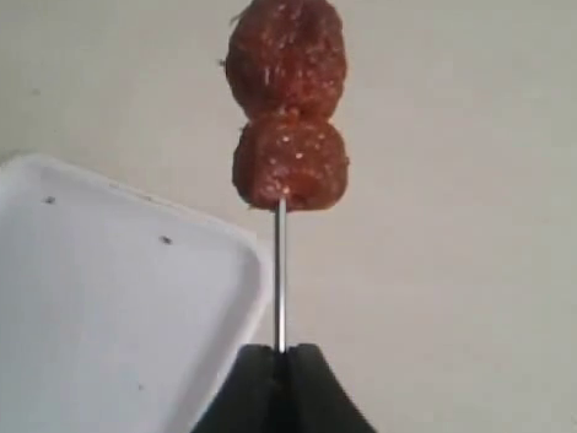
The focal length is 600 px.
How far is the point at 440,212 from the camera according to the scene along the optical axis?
0.931 feet

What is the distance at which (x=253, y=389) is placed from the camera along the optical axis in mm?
96

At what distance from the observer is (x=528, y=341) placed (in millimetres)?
253

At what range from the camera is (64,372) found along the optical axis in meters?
0.29

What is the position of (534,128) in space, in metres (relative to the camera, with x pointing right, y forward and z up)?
(0.116, 0.290, 0.042)

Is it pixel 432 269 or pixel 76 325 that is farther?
pixel 76 325

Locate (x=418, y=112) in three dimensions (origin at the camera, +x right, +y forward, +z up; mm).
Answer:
(65, 308, 53)

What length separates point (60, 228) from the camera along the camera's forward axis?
329mm

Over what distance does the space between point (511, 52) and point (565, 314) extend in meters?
0.14

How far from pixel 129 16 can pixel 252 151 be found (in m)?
0.31

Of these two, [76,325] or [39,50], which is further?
[39,50]

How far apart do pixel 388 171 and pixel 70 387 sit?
186 mm

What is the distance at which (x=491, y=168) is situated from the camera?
0.29 metres

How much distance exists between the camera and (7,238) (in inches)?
13.18

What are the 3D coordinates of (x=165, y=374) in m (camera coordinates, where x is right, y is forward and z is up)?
(-0.058, 0.282, -0.074)

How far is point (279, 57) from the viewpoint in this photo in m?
0.11

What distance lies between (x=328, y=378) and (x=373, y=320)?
174 millimetres

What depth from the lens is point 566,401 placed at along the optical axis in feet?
0.79

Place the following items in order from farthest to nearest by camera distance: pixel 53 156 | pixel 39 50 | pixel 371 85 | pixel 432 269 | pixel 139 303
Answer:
pixel 39 50, pixel 53 156, pixel 371 85, pixel 139 303, pixel 432 269

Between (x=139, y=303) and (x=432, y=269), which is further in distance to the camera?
(x=139, y=303)

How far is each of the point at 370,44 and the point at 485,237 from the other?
0.413ft

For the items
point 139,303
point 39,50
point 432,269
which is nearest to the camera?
point 432,269

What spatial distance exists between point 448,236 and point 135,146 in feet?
0.59
